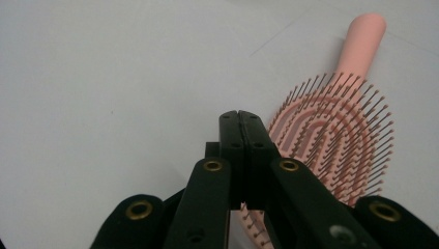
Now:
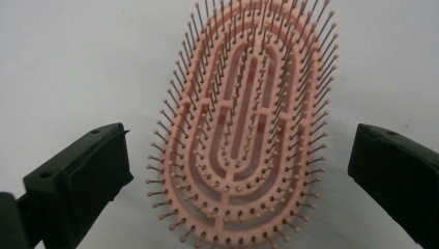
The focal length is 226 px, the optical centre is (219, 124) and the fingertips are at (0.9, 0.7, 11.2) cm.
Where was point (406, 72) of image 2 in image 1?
out of view
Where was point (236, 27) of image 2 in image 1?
[314, 109]
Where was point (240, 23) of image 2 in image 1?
[318, 107]
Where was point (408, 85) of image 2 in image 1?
out of view
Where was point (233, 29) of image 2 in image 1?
[311, 110]
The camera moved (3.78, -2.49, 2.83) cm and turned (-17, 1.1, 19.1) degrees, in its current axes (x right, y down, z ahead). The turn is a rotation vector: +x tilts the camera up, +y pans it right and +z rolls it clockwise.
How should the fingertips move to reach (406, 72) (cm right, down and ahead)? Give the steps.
In image 1: out of view, so can't triangulate
Depth by eye ≈ 12.1 cm
Right of the camera = (x - centre x) * depth / focal length = (406 - 219) * 12.1 / 226 = 10.0 cm
Down from the camera = (y - centre y) * depth / focal length = (72 - 124) * 12.1 / 226 = -2.8 cm
From the fingertips = (right, down, depth) - fingertips = (10.0, -2.8, 12.1) - (0.9, 0.7, 11.2) = (9.1, -3.5, 0.9) cm
Would the fingertips close on that exact spot? no
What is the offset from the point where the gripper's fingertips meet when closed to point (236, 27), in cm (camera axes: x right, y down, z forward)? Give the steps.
In image 1: (314, 109)
Lens distortion: small
Corrected for the turn = (314, 109) rotated by (17, -1.1, -19.1) degrees = (294, 7)
Shift in x = 294 - 236 = 58 px
Pixels from centre = 294 - 219 = 75 px
Depth = (focal length * move right - pixels from centre * move ahead) / shift = (226 * 3.78 - 75 * 2.83) / 58 = (854.28 - 212.25) / 58 = 642.03 / 58 = 11.1 cm
Right of the camera = (x - centre x) * depth / focal length = (236 - 219) * 11.1 / 226 = 0.8 cm
Down from the camera = (y - centre y) * depth / focal length = (27 - 124) * 11.1 / 226 = -4.8 cm
From the fingertips = (right, down, depth) - fingertips = (0.8, -4.8, 11.1) - (0.9, 0.7, 11.2) = (-0.1, -5.5, -0.1) cm
Would the fingertips close on that exact spot? no
